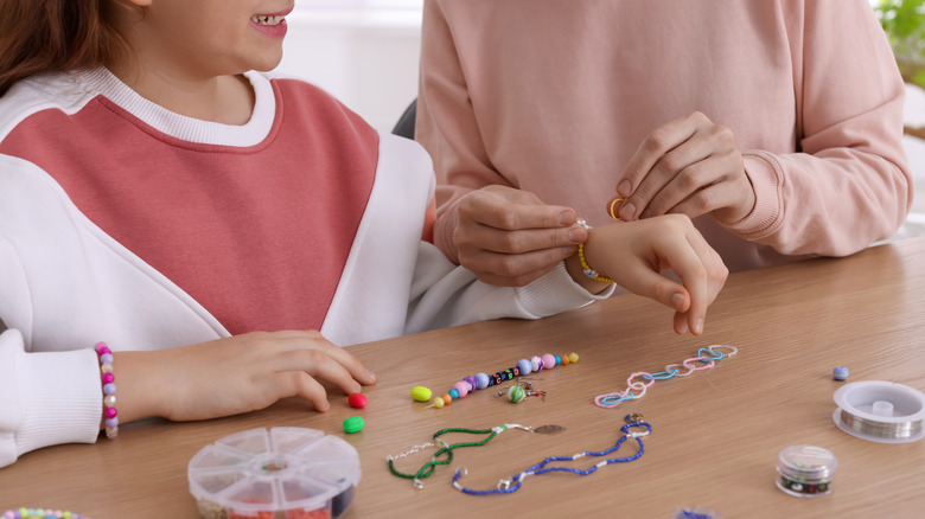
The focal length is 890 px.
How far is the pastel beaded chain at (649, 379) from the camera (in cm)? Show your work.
Endpoints: (594, 403), (731, 345)
Physical size ~ 14.5 cm
Size in pixels = sqrt((731 - 594)**2 + (403 - 345)**2) = 149 px
Distance from the camera = focal length * physical size / size in pixels = 890 * 14.5 / 149 = 86.6 cm
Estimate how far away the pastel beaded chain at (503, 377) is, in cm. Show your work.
Endpoints: (432, 400), (575, 352)
Physical size ~ 14.8 cm
Size in pixels = sqrt((575 - 432)**2 + (400 - 352)**2) = 151 px
Distance from the camera = focal length * physical size / size in pixels = 890 * 14.8 / 151 = 87.2 cm
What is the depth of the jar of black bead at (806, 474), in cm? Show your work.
Endpoints: (775, 468), (836, 468)
Physical size ~ 4.4 cm
Size in pixels = 836 - 775 = 61 px
Distance from the camera = focal length * physical size / size in pixels = 890 * 4.4 / 61 = 64.2 cm
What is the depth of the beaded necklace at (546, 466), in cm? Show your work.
Endpoints: (459, 491), (652, 430)
Physical size ~ 15.8 cm
Size in pixels = sqrt((652 - 459)**2 + (491 - 430)**2) = 202 px
Distance from the camera = focal length * physical size / size in pixels = 890 * 15.8 / 202 = 69.6 cm
